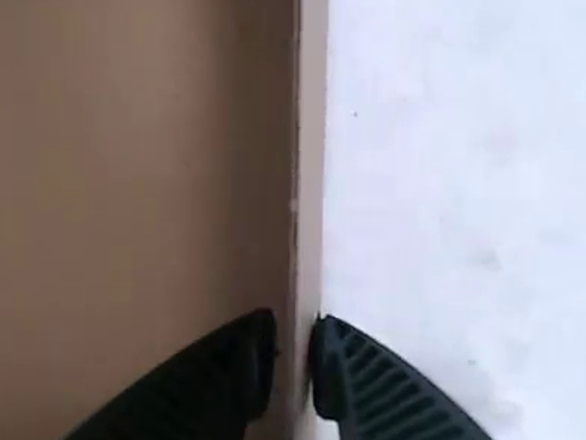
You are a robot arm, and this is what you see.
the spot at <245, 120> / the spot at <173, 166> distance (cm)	2
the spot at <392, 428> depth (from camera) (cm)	10
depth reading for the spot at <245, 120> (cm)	14
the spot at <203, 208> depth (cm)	15
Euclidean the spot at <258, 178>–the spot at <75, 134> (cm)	4
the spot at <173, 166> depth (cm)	15
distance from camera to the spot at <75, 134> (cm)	15
